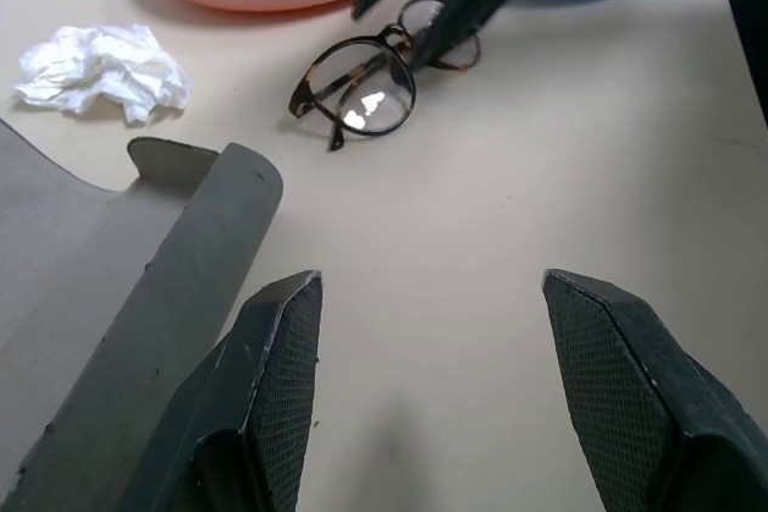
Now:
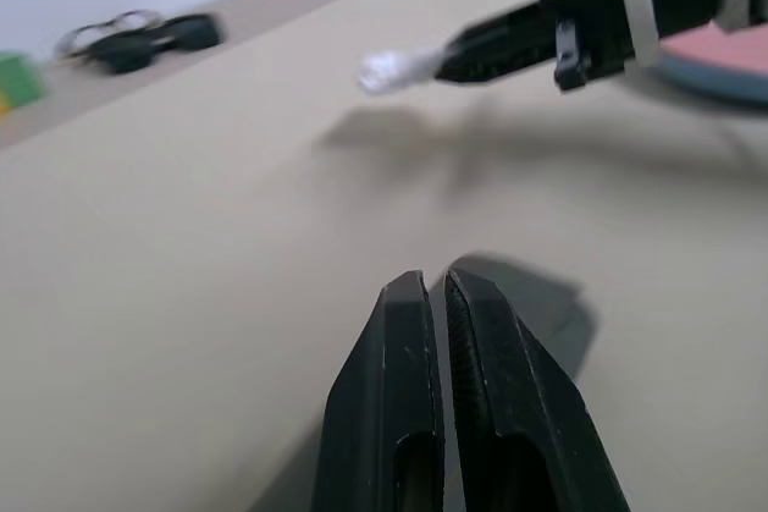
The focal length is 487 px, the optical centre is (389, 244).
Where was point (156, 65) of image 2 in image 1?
out of view
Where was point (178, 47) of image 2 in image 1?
out of view
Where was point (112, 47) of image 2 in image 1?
out of view
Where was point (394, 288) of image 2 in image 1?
on the gripper
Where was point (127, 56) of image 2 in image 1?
out of view
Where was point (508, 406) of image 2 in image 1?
on the gripper
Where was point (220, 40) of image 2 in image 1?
out of view
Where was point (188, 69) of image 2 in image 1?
out of view
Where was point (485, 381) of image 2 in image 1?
on the gripper
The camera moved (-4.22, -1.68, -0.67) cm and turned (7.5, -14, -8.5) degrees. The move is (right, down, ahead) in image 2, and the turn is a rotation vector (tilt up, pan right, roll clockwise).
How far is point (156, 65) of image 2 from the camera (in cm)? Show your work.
Same point in image 1: out of view, so can't triangulate
Estimated depth ≈ 48.5 cm
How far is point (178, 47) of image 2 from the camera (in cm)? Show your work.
Same point in image 1: out of view, so can't triangulate
Estimated depth ≈ 50.8 cm
